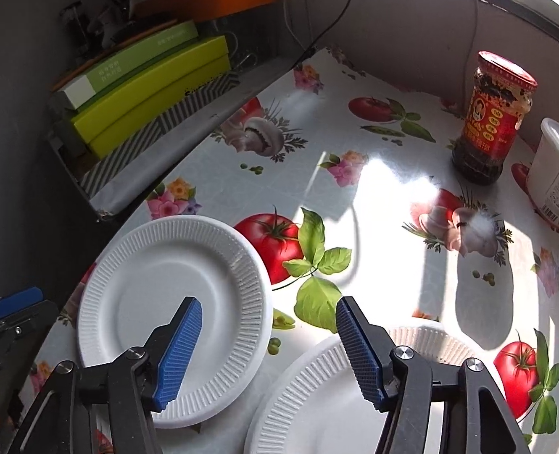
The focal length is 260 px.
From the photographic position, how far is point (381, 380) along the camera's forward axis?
2.55 inches

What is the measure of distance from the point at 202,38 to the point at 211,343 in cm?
45.4

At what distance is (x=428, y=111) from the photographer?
30.3 cm

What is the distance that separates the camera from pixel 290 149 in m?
0.276

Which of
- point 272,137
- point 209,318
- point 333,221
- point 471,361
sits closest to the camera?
point 471,361

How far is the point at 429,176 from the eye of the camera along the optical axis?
231mm

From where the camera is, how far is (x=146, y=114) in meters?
0.309

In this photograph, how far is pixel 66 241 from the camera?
2.398 feet

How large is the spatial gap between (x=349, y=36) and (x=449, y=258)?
41.7cm

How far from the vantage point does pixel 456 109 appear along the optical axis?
305 mm

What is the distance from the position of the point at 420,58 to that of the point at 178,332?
0.488 meters

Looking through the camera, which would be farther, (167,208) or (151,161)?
(151,161)

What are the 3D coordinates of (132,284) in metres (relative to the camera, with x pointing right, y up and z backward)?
(-0.131, -0.051, -0.198)

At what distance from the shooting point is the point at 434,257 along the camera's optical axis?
0.180 m

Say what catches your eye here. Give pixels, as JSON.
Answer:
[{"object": "red sauce jar", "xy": [490, 117]}]

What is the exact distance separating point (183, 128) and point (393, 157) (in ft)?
0.977

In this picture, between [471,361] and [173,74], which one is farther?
[173,74]

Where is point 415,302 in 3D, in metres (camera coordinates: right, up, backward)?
(0.099, -0.054, -0.164)
